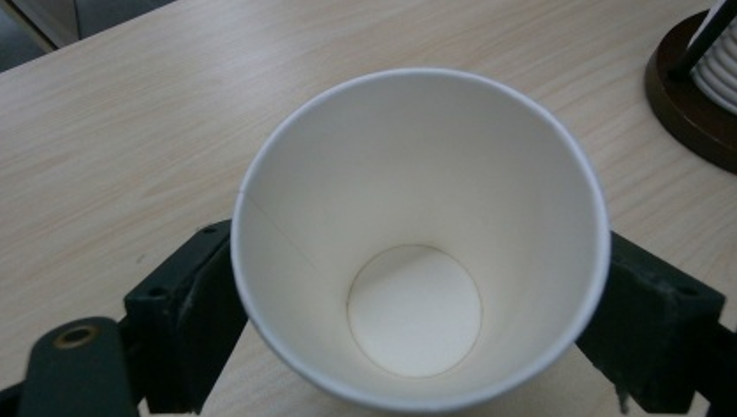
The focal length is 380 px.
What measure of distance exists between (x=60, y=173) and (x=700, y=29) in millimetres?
334

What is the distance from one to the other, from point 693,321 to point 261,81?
0.232 meters

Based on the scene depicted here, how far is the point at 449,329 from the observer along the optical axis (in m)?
0.139

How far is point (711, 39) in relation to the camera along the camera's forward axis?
0.161 m

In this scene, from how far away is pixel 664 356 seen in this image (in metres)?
0.064

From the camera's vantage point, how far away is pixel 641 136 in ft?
0.602

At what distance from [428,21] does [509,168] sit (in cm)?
18.6

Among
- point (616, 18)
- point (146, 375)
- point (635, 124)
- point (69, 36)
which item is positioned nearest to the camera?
point (146, 375)

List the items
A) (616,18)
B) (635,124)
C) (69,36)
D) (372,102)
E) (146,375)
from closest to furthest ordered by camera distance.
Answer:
(146,375), (372,102), (635,124), (616,18), (69,36)

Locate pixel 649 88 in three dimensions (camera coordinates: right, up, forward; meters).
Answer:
(0.140, 0.060, 0.189)

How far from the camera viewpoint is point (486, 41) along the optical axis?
22.6 cm

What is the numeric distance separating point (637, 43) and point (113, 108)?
31.5 cm

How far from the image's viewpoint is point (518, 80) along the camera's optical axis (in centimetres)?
21.0

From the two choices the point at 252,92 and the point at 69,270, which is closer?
the point at 69,270

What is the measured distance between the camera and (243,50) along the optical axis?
0.828 feet

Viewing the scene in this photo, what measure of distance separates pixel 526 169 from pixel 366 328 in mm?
90

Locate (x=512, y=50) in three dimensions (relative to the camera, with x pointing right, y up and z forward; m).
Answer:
(0.084, 0.092, 0.220)

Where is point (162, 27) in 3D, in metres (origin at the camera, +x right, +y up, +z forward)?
(-0.150, 0.132, 0.276)

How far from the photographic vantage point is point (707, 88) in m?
0.172

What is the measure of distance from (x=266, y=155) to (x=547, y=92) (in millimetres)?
177

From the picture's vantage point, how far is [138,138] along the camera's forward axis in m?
0.227

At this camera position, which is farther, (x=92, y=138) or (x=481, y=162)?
(x=92, y=138)

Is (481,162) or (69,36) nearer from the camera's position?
(481,162)
